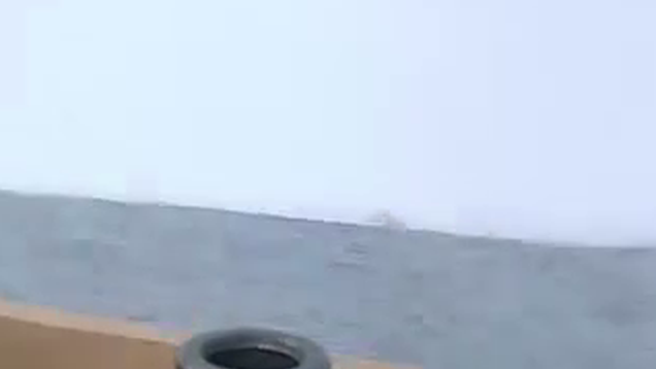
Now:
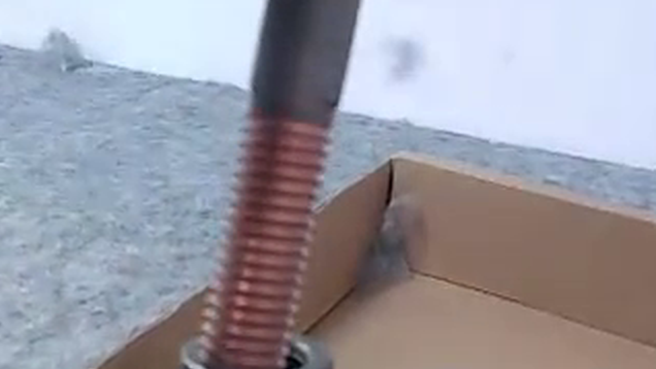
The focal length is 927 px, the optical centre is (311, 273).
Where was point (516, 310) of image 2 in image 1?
out of view
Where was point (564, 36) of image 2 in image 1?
[65, 70]
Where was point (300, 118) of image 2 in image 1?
moved
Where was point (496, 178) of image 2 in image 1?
out of view
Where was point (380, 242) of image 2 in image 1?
out of view
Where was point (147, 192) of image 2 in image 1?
out of view
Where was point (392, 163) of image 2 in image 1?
out of view
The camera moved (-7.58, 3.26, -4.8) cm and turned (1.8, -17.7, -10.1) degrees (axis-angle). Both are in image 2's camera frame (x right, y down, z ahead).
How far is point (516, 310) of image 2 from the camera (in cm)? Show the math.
In image 1: out of view, so can't triangulate
Estimated depth ≈ 29.2 cm
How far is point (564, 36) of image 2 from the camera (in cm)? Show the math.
In image 1: (65, 70)
Lens distortion: small
Corrected for the turn = (65, 70) rotated by (-1.8, 17.7, 10.1) degrees = (391, 92)
Shift in x = 391 - 564 = -173 px
Pixels from centre = 391 - 311 = 80 px
Depth = (focal length * move right - pixels from centre * move ahead) / shift = (927 * (-7.58) - 80 * (-4.8)) / (-173) = (-7026.66 - (-384)) / (-173) = -6642.66 / (-173) = 38.4 cm
